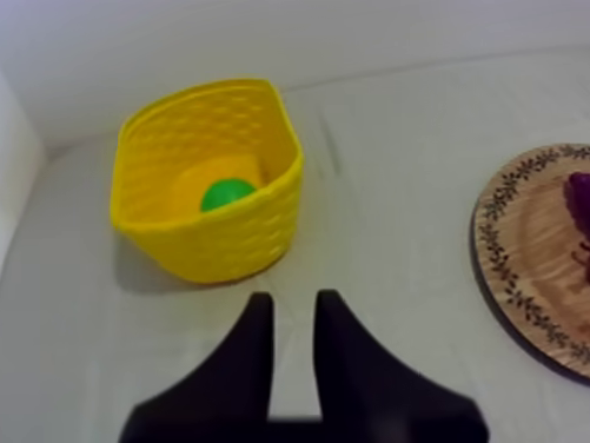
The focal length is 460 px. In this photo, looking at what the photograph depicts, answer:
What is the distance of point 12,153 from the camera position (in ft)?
2.030

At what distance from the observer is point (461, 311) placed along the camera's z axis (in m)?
0.407

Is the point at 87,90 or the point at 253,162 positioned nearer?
the point at 253,162

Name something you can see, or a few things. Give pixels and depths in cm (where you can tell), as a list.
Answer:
- basket (211, 240): 40.8 cm
- pear (226, 193)

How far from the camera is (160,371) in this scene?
420mm

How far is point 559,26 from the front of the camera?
65.2 centimetres

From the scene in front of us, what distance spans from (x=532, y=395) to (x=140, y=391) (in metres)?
0.365

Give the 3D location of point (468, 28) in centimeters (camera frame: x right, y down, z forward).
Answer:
(28.3, -31.4, 65.8)

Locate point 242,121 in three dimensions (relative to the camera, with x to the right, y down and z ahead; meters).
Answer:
(-0.067, -0.126, 0.565)

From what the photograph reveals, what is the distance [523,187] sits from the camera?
48.2cm

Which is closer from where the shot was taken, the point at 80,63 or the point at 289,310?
the point at 289,310

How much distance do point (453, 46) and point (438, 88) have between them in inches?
3.77

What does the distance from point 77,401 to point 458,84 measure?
0.678 metres

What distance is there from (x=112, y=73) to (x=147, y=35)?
0.088 meters

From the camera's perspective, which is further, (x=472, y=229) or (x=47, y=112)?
(x=47, y=112)

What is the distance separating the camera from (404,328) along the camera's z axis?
40.9 centimetres

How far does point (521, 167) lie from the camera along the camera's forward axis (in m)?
0.498

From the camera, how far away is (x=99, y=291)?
50.2cm
